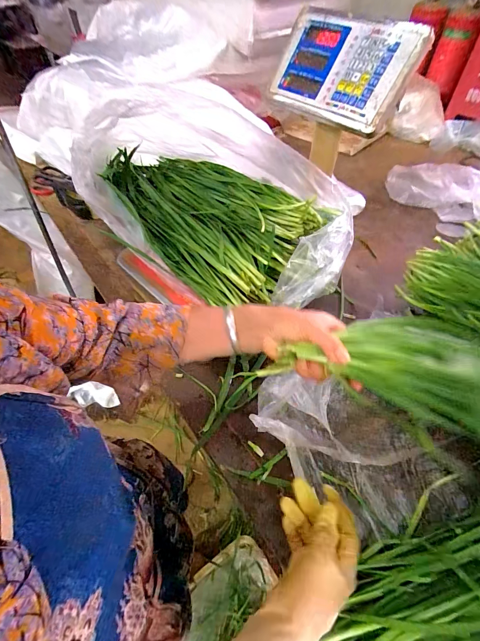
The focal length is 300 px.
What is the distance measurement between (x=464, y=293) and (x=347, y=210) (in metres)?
0.21

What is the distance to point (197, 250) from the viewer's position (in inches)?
19.42

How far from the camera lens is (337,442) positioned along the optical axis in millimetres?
450

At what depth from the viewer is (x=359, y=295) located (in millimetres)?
656

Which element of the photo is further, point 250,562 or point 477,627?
point 250,562

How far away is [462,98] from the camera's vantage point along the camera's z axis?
1046mm

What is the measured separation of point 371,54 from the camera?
18.11 inches

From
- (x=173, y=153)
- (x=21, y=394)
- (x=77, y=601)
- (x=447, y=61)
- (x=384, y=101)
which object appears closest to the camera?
(x=77, y=601)

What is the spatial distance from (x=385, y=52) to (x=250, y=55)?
2.503 ft

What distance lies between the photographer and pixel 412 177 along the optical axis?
87.8 cm

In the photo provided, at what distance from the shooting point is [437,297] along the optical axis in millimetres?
467

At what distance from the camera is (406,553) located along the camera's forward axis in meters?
0.35

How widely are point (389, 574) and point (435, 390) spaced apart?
22.8cm

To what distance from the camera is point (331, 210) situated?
0.47 metres

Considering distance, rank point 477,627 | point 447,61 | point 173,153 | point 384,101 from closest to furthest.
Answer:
point 477,627 < point 384,101 < point 173,153 < point 447,61

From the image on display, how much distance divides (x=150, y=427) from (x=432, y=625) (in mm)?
1124

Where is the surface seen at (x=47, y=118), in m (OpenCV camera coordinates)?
(-0.571, -0.596, 0.899)

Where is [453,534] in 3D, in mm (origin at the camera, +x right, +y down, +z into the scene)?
(252, 253, 359)

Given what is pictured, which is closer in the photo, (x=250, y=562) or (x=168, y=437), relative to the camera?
(x=250, y=562)

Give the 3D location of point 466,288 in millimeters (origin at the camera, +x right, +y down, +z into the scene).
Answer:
(332, -46, 445)

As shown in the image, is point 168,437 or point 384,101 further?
point 168,437

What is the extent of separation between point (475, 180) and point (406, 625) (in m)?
0.92

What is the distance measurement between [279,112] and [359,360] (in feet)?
1.78
